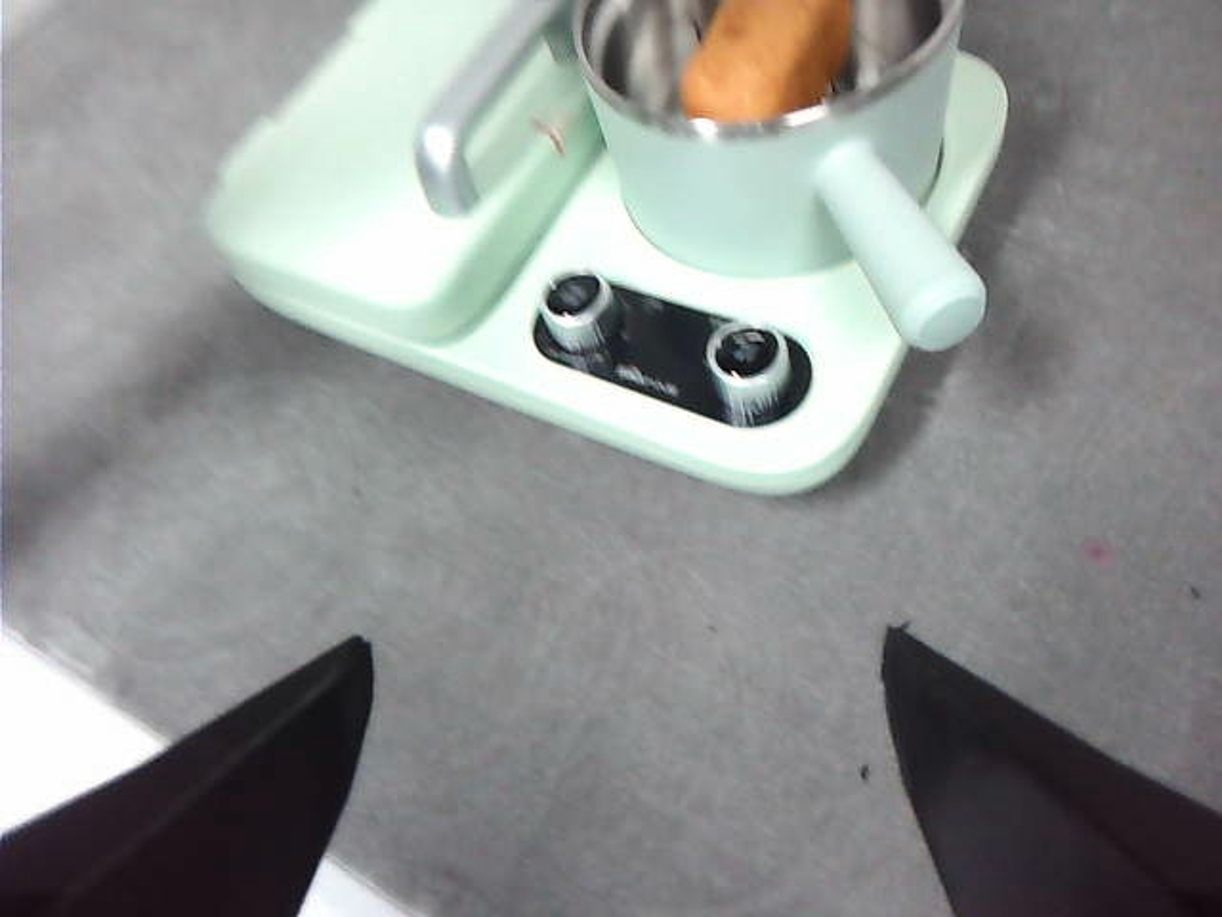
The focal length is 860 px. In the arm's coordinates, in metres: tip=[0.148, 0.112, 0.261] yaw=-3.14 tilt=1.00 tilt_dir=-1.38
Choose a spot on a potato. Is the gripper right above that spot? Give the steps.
Potato: pixel (768, 58)
Where the gripper would land: (805, 904)
Error right in the picture ≈ 0.031 m, ignoring height (the point only appears left of the landing spot because of the viewpoint)
Error up in the picture ≈ 0.280 m
Picture right, in the arm's axes = (cos(yaw), sin(yaw)) = (cos(-3.14), sin(-3.14)) = (-1.000, -0.002)
Picture up, in the arm's axes = (-sin(yaw), cos(yaw)) = (0.002, -1.000)
Move = error right × picture right + error up × picture up = 0.031 × (-1.000, -0.002) + 0.280 × (0.002, -1.000) = (-0.030, -0.280) m
Target = tip + move = (0.148, 0.112) + (-0.030, -0.280) = (0.118, -0.168) m
Distance to move = √((-0.030)² + (-0.280)²) = 0.282 m
Lined up (within 0.02 m)? 0.282 ≥ 0.02, so no
